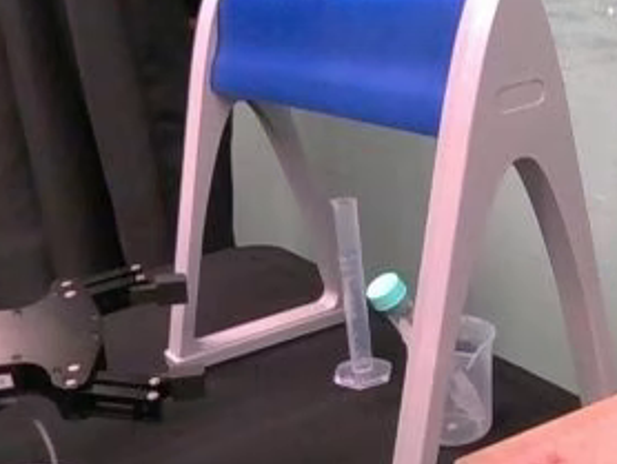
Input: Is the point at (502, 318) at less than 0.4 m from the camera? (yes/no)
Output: no
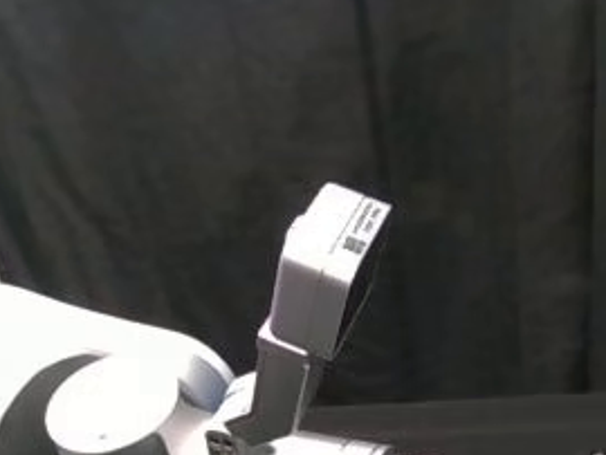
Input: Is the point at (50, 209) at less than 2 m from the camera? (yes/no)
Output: yes
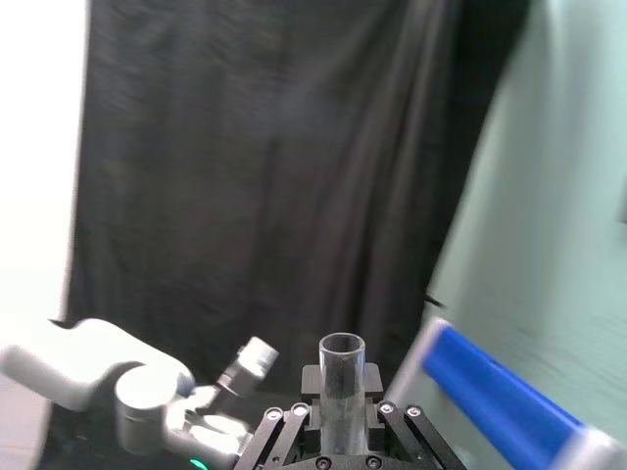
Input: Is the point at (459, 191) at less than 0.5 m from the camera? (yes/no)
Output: no
